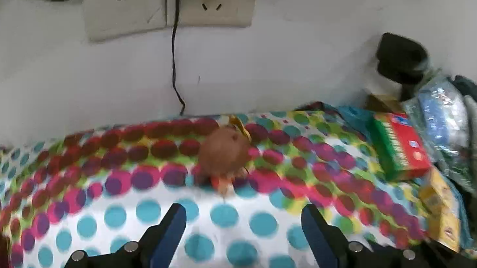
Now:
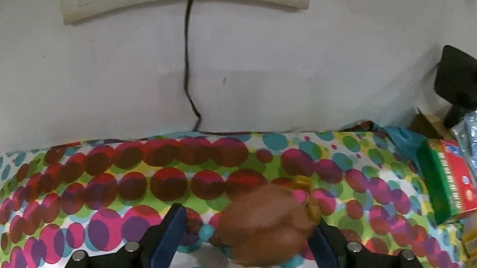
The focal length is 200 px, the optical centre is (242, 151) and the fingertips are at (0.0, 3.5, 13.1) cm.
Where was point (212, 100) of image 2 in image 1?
[192, 93]
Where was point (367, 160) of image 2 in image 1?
[314, 130]
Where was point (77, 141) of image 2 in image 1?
[91, 128]
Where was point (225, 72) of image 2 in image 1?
[200, 73]
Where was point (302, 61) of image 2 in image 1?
[253, 61]
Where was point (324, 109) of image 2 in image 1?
[275, 94]
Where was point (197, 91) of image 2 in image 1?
[181, 87]
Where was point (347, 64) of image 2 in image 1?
[289, 59]
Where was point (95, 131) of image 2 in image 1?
[108, 117]
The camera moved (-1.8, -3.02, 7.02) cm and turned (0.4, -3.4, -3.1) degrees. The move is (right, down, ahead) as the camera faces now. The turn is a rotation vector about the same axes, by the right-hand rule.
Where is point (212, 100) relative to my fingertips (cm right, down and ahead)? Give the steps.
Same point in image 1: (192, 93)
Lens distortion: small
Without the rotation = (192, 93) rotated by (-0.4, 3.4, 3.1) degrees = (208, 93)
Disparity in y = 93 − 100 = -7 px, too small to triangulate
Depth by eye ≈ 16.0 cm
Right of the camera ≈ -2.5 cm
Down from the camera ≈ -4.2 cm
Offset = (right, down, depth) − fingertips = (-2.5, -4.2, 16.0) − (0.0, 3.5, 13.1) = (-2.5, -7.7, 2.9) cm
If I closed now, would that point be between the fingertips? no
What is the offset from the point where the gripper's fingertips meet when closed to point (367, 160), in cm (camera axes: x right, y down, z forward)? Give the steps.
Same point in image 1: (314, 130)
Lens distortion: too large to triangulate
Depth by eye ≈ 18.3 cm
Right of the camera ≈ 13.2 cm
Down from the camera ≈ 1.0 cm
Offset = (right, down, depth) − fingertips = (13.2, 1.0, 18.3) − (0.0, 3.5, 13.1) = (13.2, -2.5, 5.2) cm
If I closed now, would that point be between the fingertips? no
